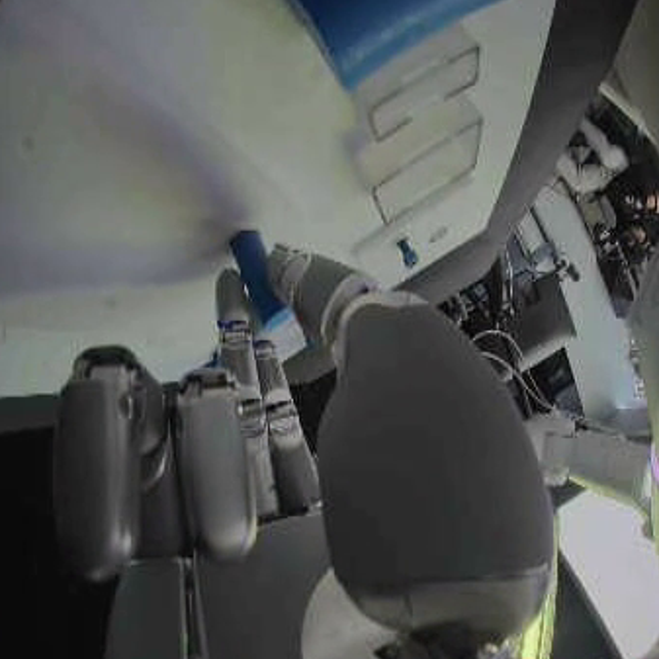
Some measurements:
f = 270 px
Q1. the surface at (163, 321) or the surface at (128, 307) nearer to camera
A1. the surface at (128, 307)

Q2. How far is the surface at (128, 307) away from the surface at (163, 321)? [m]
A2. approx. 0.034 meters

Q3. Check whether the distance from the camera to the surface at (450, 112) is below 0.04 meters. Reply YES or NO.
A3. NO

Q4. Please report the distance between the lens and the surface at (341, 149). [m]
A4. approx. 0.121 meters

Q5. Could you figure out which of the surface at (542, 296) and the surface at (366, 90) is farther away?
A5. the surface at (542, 296)

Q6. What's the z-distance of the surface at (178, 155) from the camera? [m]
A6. approx. 0.084 meters

